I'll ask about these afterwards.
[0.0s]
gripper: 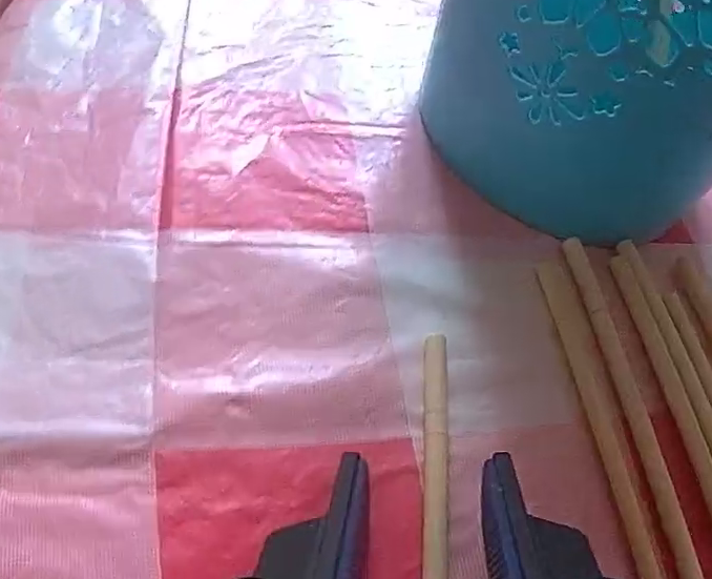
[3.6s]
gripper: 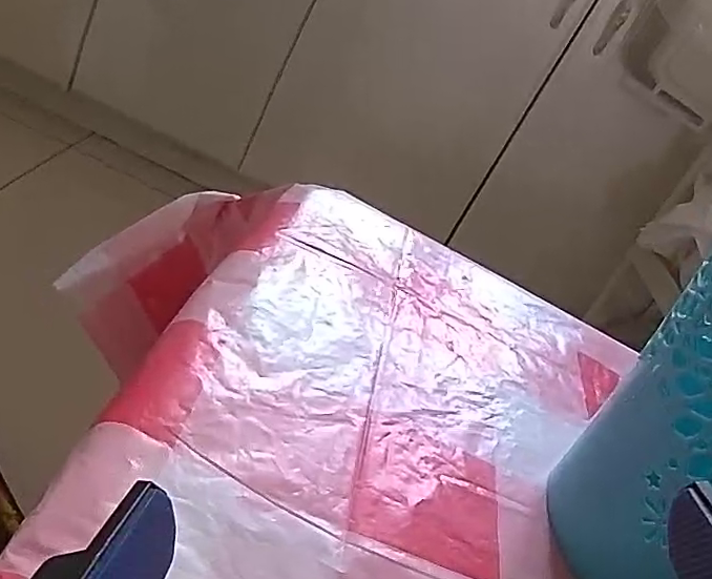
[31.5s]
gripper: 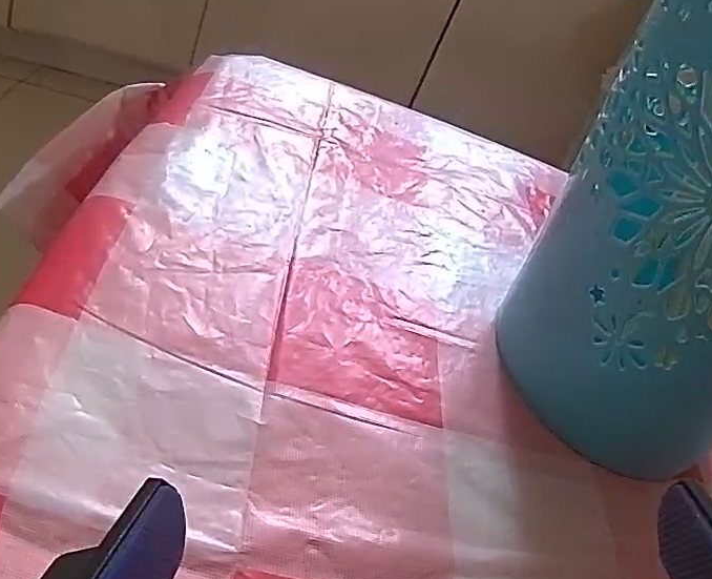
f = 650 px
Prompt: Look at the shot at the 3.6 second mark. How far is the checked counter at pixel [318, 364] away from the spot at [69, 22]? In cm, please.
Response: 105.2 cm

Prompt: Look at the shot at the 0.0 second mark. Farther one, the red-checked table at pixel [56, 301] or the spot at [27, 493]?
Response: The red-checked table at pixel [56, 301]

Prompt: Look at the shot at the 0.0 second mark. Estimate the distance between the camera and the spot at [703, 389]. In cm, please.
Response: 15.7 cm

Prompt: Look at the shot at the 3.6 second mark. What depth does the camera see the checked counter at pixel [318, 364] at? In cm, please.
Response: 23.5 cm

